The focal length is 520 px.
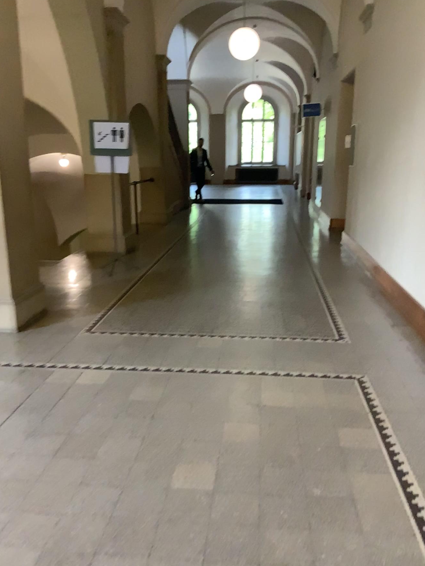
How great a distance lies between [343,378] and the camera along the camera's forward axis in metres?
3.47

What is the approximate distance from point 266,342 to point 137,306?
146 centimetres

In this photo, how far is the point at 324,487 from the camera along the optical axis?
7.57 feet

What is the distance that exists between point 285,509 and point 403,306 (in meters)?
2.75

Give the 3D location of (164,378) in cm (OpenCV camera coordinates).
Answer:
(-32, 64, 346)

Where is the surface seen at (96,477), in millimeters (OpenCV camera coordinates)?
(-529, 889, 2371)

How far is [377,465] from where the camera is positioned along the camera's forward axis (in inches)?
97.2

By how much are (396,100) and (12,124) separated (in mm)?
3411

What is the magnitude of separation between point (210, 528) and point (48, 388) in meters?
1.65

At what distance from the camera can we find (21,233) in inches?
177

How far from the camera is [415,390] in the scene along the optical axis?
3.22 meters

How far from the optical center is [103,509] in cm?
216

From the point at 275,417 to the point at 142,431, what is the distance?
75 centimetres

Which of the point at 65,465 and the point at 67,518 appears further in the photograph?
the point at 65,465

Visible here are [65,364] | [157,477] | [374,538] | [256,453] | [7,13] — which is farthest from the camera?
[7,13]

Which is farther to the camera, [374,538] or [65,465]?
[65,465]

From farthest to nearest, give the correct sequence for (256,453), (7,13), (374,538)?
1. (7,13)
2. (256,453)
3. (374,538)

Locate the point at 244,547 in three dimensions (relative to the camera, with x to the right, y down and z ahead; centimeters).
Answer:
(12, 99, 195)

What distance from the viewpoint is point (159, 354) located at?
12.7 ft

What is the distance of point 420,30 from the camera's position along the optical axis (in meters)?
4.15

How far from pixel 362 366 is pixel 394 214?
179 centimetres

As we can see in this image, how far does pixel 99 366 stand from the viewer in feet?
12.0
